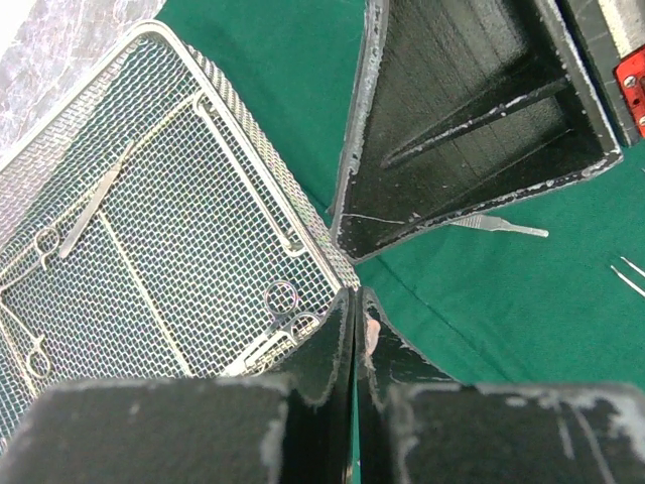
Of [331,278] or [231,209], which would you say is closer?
[331,278]

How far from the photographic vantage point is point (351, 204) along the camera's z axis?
0.121 metres

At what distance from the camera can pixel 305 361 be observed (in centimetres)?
8.7

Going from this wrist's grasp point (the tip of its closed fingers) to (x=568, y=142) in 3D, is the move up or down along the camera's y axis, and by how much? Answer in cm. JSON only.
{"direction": "up", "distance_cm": 4.3}

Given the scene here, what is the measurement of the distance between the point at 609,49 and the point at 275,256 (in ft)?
0.896

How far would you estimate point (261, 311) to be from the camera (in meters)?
0.335

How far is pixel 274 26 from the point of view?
33.9cm

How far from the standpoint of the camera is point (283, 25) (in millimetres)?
337

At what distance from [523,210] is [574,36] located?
0.690ft

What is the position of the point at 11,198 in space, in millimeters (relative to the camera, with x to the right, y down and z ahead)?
(-262, -37, 391)

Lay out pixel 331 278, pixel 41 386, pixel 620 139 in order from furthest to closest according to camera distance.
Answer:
pixel 41 386 > pixel 331 278 > pixel 620 139

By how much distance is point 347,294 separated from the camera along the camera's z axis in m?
0.135

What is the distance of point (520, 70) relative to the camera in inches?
3.72

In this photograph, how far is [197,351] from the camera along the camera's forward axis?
0.356 metres

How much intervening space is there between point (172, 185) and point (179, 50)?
11.5 centimetres

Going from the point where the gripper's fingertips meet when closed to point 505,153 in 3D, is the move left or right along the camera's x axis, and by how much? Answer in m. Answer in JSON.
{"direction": "right", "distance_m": 0.035}

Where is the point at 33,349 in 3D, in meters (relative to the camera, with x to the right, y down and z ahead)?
(-0.260, 0.098, 0.417)

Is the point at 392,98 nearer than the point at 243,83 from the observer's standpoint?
Yes

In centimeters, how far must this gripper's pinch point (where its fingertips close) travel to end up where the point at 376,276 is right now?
16.0

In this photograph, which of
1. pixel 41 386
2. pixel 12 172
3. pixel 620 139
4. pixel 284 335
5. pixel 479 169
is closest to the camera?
pixel 620 139

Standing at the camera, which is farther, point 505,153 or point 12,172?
point 12,172

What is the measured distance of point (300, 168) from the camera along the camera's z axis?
1.078 ft

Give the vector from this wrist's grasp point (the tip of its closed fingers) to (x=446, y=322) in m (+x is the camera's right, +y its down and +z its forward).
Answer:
(0.073, 0.035, 0.139)

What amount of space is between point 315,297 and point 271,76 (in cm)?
17.3

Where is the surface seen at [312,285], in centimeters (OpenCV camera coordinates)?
(-0.6, 3.3, 32.5)

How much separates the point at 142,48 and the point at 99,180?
0.119 metres

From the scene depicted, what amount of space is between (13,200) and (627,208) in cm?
48.0
